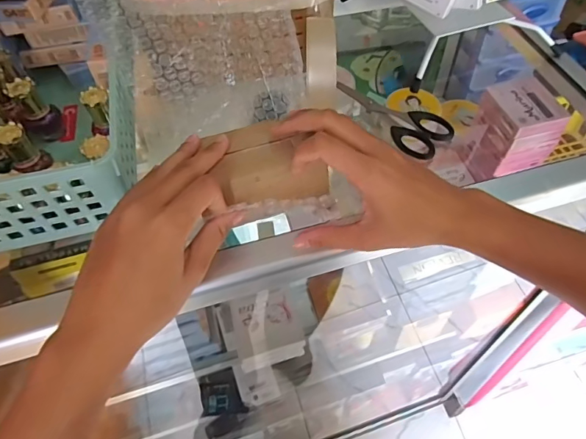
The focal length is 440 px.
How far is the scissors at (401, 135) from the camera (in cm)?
44.5
